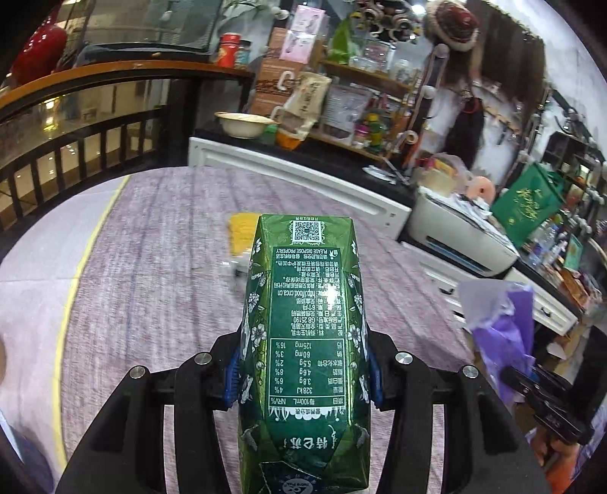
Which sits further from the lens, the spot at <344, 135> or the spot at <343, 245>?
I'd go with the spot at <344, 135>.

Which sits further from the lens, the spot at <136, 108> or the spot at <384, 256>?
I'd go with the spot at <136, 108>.

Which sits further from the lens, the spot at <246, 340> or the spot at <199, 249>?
I'd go with the spot at <199, 249>.

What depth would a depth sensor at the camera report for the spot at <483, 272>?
I'd say 628mm.

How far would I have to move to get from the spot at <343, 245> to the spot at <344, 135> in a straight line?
About 805mm.

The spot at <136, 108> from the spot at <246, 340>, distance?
Estimated: 1497mm.

